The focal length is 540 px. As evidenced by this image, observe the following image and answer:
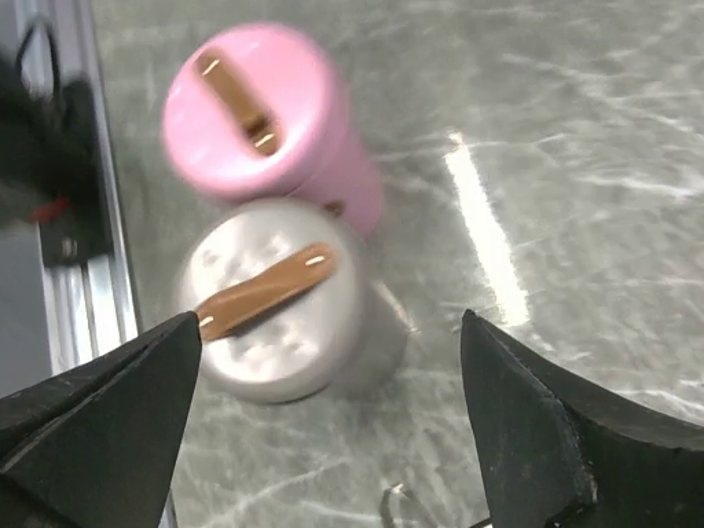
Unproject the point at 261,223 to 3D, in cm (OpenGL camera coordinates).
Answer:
(-4.7, 2.1, -28.2)

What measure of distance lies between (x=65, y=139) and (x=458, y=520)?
1.493ft

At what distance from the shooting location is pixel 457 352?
403 mm

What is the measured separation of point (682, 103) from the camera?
0.406m

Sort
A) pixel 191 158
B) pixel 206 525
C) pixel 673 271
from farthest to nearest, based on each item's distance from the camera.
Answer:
pixel 206 525, pixel 673 271, pixel 191 158

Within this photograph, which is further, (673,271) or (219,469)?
(219,469)

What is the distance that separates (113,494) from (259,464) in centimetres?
34.3

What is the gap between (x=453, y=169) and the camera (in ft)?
1.431

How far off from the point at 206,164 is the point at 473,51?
10.71 inches

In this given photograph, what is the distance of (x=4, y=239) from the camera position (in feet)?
1.722

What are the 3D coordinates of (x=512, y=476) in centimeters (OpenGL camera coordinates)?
(3.0, -4.0, -10.2)

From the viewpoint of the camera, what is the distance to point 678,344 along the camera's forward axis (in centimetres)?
37.0

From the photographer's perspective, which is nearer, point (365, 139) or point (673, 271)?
point (673, 271)

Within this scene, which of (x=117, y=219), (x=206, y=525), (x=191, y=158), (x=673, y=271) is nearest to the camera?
(x=191, y=158)

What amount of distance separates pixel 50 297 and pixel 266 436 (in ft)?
0.816

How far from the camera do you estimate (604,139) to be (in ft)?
1.357

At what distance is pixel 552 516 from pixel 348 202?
296mm

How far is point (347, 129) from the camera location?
0.315 m

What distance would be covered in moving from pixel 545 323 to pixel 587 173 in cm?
12.0

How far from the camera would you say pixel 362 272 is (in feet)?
0.875

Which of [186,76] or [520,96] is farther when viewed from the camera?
[520,96]

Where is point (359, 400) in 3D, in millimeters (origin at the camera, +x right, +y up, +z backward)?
(6, -104, -411)

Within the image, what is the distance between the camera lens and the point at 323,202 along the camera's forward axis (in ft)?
1.104
